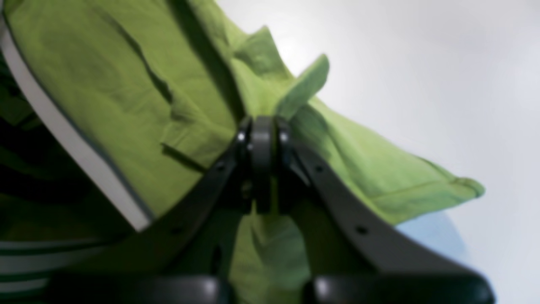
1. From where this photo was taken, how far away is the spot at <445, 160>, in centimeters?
Roughly 19.8 centimeters from the viewpoint.
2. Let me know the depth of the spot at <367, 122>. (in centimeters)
I'd estimate 21.1 centimeters.
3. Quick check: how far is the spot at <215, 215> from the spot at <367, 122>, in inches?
About 7.2 inches.
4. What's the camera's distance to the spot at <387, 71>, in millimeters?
About 223 millimeters.
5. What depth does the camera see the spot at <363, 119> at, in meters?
It's about 0.212 meters away.
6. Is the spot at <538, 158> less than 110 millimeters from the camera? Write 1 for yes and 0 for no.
0
